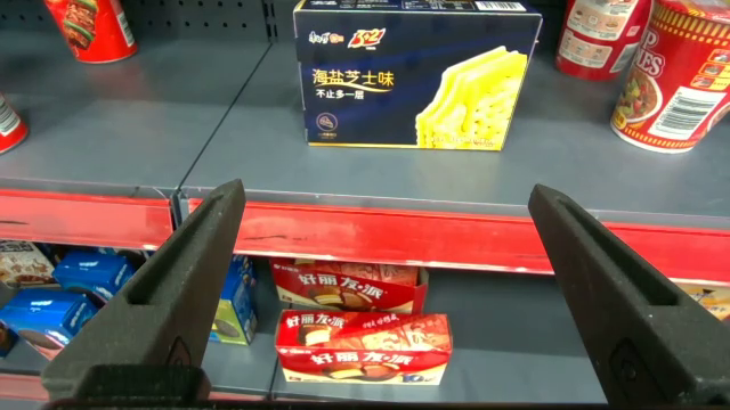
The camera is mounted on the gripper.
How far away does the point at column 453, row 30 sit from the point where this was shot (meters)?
0.256 m

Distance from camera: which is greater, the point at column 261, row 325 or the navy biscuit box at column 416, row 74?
the point at column 261, row 325

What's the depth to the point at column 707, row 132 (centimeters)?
30.5 cm

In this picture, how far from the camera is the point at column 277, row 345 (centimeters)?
50.4 cm

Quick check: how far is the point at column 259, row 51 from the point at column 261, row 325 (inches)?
17.1 in

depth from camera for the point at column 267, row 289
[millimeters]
674 mm

